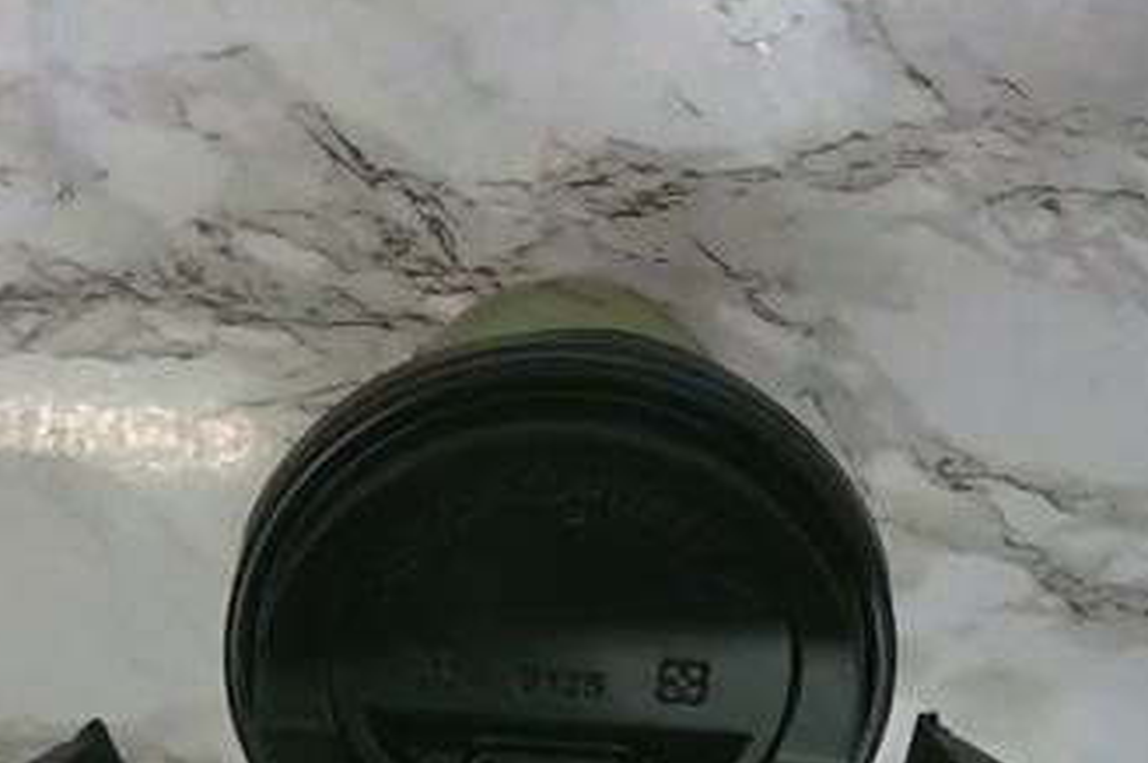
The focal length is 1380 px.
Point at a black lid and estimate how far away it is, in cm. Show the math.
Location: (561, 607)
Edges: (229, 652), (890, 652)
Apparent span = 890 - 229 = 661 px
True span ≈ 8.5 cm
Distance from the camera = focal length · true span / apparent span = 1380 · 8.5 / 661 = 17.7 cm
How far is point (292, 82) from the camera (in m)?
0.26
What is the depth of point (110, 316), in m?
0.27
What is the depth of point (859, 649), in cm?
17.3
